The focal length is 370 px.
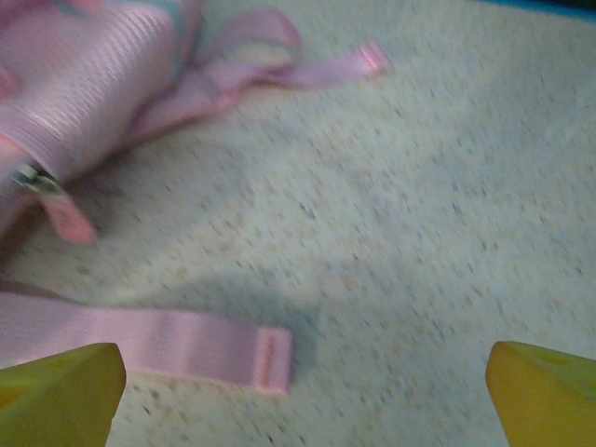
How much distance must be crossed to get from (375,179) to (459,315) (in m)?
0.086

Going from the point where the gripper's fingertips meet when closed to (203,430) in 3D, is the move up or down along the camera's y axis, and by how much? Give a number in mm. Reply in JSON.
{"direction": "down", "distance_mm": 41}

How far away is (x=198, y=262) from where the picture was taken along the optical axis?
0.562 feet

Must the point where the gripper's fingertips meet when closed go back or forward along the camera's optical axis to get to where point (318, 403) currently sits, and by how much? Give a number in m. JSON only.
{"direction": "forward", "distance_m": 0.052}

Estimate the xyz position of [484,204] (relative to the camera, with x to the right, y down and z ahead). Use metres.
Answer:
(0.107, -0.013, 0.210)

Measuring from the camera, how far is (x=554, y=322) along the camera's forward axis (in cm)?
17.5

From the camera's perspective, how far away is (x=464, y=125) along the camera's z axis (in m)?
0.246

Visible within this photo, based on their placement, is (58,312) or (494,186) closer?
(58,312)

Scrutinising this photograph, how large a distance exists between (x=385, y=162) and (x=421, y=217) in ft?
0.136

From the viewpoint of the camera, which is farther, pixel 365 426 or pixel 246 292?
pixel 246 292

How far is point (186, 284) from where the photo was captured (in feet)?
0.540

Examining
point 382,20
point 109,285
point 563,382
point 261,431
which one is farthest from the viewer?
point 382,20

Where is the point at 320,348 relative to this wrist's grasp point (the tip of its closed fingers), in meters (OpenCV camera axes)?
(0.008, 0.018, 0.063)

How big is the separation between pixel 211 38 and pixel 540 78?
0.259m

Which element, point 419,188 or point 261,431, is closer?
point 261,431

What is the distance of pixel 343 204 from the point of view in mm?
199

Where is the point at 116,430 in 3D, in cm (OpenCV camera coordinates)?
(-6.7, 7.5, 13.2)

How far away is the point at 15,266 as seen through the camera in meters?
0.160

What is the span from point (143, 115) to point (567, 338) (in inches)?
9.37

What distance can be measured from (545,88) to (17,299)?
363 mm

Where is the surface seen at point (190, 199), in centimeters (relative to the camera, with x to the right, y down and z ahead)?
(-5.7, -1.4, 18.9)

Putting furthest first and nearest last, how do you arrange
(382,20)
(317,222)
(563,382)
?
(382,20) → (317,222) → (563,382)

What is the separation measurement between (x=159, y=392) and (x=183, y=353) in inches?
0.65

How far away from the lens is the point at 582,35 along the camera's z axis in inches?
13.15

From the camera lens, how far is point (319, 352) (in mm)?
155

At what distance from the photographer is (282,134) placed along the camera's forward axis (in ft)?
0.727

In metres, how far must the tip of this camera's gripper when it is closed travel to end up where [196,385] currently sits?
0.071
